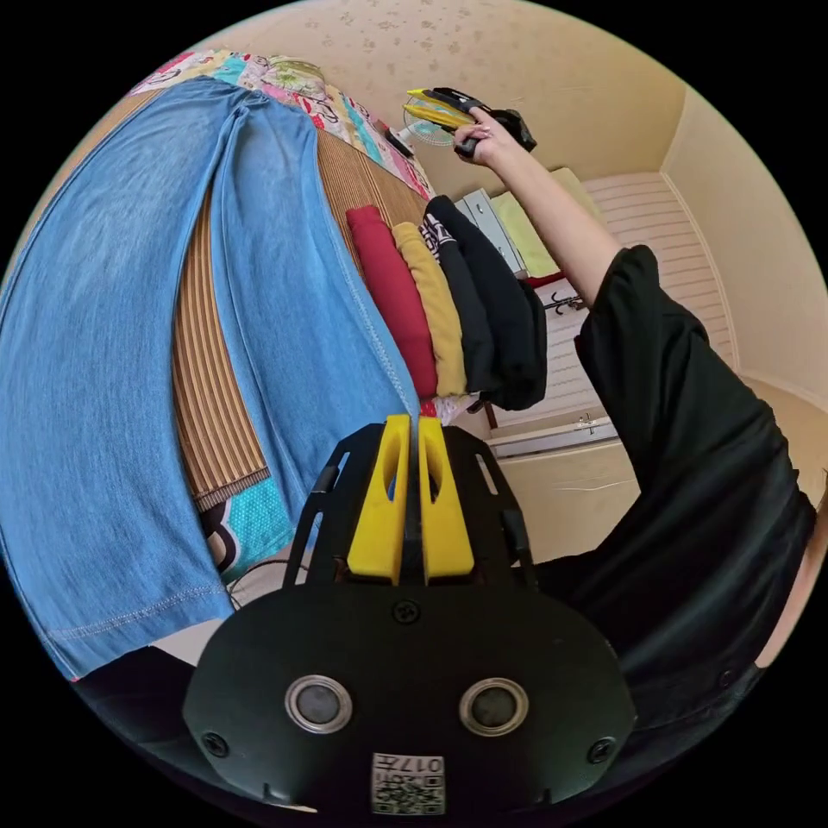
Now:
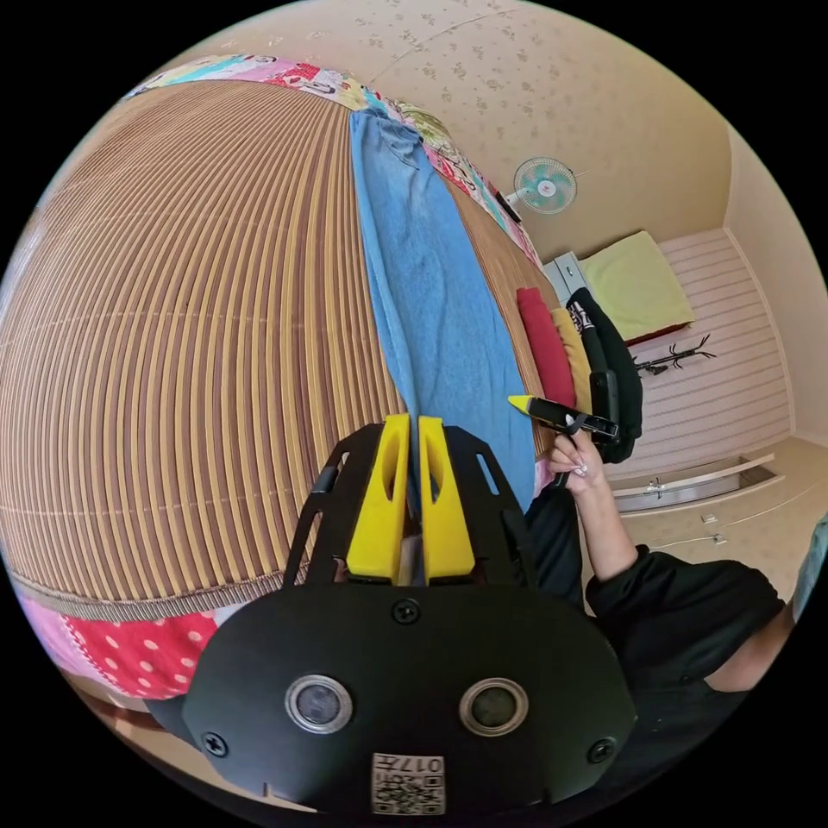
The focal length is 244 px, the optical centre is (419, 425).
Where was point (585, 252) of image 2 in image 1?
[497, 189]
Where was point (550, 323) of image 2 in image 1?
[389, 244]
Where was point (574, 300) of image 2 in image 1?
[429, 213]
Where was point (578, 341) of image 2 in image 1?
[431, 262]
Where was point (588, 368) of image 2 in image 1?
[447, 295]
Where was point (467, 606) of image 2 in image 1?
on the gripper
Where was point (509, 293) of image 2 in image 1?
[335, 219]
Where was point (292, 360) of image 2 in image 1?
out of view
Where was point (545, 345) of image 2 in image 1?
[380, 273]
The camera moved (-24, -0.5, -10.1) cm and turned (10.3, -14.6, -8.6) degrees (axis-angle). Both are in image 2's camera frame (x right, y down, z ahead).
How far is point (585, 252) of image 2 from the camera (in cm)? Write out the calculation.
Match in image 1: (497, 189)
Lens distortion: too large to triangulate
Estimated depth ≈ 187.8 cm
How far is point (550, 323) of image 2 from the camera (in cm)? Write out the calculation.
Match in image 1: (389, 244)
Lens distortion: too large to triangulate
Estimated depth ≈ 53.7 cm
